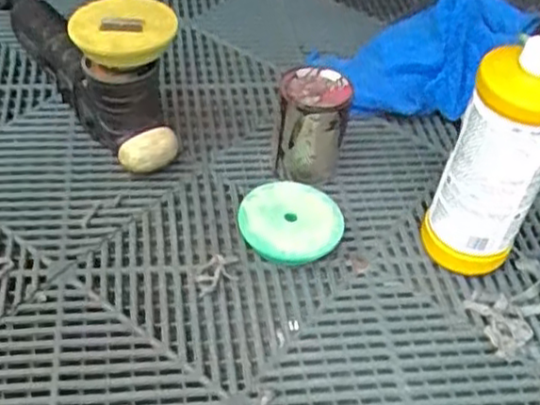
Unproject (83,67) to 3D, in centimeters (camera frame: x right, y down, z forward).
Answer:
(-18.6, -13.5, 71.1)

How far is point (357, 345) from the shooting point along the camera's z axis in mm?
619

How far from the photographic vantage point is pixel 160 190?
72.8 cm

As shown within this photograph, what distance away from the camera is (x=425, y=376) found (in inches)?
23.80

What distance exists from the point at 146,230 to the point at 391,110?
321mm

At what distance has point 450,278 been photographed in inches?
26.96

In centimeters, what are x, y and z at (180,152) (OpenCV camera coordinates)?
(-9.4, -5.3, 75.0)

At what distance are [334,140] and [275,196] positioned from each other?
83mm

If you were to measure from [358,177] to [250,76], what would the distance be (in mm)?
196

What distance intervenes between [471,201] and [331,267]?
143 mm

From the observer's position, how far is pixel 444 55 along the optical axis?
2.786 feet

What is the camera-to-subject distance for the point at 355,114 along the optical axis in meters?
0.815

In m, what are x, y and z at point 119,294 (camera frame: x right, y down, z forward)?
(-0.133, 0.081, 0.628)

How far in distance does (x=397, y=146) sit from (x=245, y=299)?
0.277m

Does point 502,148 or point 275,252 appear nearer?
point 502,148

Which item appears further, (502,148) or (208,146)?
(208,146)

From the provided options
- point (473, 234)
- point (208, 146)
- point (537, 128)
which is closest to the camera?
point (537, 128)

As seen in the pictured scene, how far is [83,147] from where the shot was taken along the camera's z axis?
752mm

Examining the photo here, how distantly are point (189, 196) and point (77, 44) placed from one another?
187 millimetres

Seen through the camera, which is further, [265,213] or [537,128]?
[265,213]

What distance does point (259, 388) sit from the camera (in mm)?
575

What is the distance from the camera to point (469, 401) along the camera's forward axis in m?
0.591

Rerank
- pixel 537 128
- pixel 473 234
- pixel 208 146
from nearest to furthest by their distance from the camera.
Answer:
pixel 537 128 < pixel 473 234 < pixel 208 146
